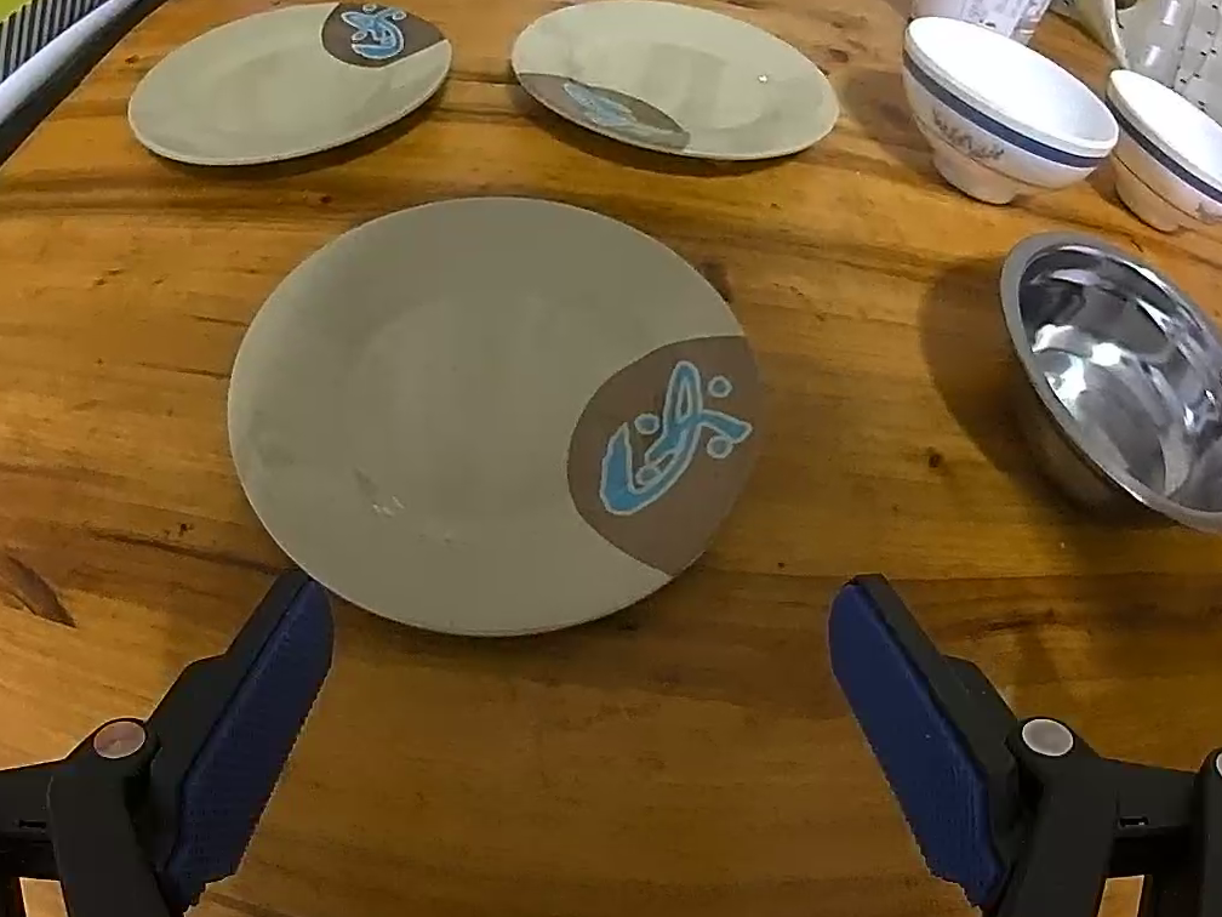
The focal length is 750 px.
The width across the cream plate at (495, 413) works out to 14.6 cm.
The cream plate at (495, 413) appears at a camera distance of 20.7 cm.
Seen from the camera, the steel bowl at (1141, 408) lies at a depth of 22.3 cm.
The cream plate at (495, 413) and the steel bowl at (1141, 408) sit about 23.8 cm from each other.
